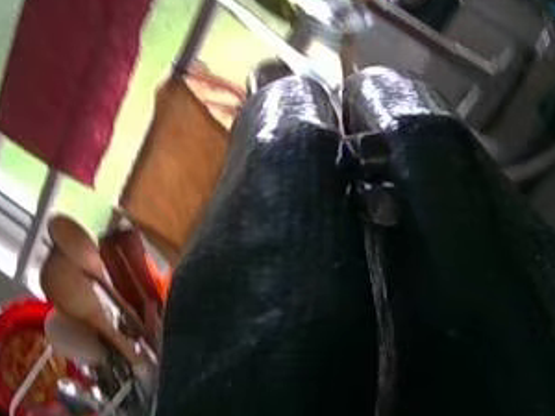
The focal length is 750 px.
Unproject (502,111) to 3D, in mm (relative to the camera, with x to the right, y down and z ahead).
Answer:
(194, -83, 627)

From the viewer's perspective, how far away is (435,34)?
647 mm

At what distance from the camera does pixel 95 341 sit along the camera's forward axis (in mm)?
926

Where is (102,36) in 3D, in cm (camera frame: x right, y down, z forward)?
(-21.8, -21.5, 91.2)

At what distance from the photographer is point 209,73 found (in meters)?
0.845

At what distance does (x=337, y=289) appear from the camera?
6.2cm

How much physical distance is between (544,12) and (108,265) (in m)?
0.633

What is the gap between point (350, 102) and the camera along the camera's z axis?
8.5 centimetres

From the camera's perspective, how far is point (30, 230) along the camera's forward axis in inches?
45.24

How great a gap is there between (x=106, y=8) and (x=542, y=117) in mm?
544

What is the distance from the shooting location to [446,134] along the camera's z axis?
0.072 metres

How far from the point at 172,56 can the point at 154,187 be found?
165 millimetres

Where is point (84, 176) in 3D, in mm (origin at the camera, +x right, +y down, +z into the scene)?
(-267, -45, 1032)

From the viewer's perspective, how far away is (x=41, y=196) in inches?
43.34

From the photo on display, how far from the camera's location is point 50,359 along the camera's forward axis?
964 millimetres
